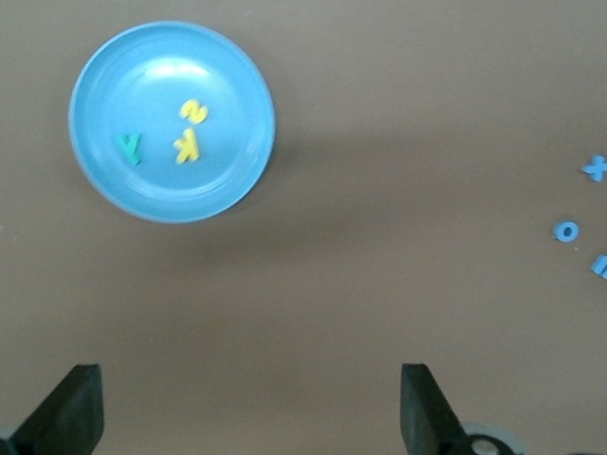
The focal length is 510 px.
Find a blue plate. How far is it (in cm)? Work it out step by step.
Location: (172, 118)
Opposite edges: (69, 122), (274, 122)
Span in pixels = 274 - 69 = 205 px
Real span ~ 19.8 cm
Depth = focal length * real span / span in pixels = 510 * 19.8 / 205 = 49.3 cm
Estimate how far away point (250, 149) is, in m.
0.520
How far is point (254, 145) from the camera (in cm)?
51.9
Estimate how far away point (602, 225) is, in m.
0.585
